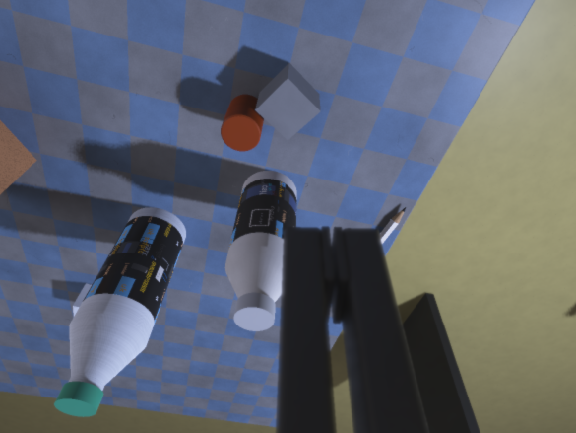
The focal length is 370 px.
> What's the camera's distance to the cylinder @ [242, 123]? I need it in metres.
0.300m
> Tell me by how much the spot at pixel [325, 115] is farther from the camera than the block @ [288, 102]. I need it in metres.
0.046m
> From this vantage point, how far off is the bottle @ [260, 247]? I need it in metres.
0.295m
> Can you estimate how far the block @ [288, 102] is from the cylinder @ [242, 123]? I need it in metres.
0.041m
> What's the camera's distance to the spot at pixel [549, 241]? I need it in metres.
1.356m
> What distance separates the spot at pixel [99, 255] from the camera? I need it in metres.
0.470m
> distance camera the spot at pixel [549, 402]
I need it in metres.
2.145m
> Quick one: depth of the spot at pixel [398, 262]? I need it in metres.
1.455m
